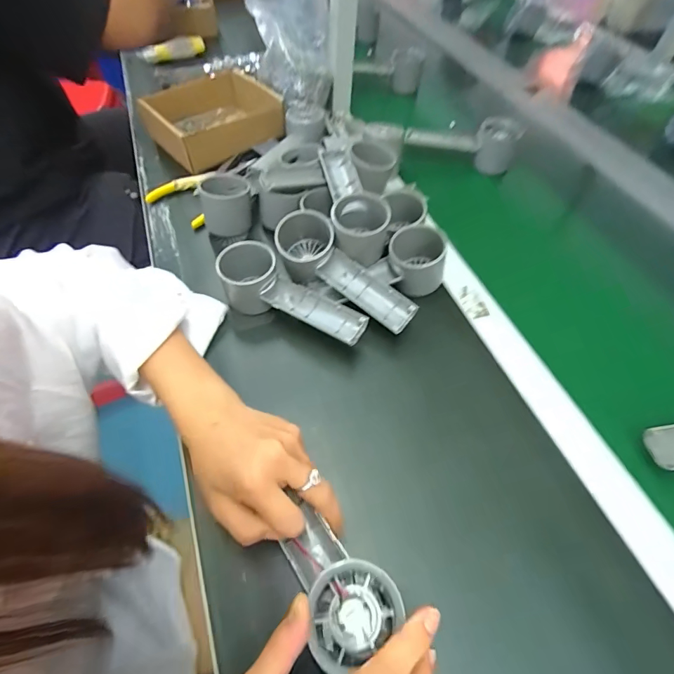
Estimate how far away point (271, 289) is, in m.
0.360
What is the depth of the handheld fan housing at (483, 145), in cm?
58.3
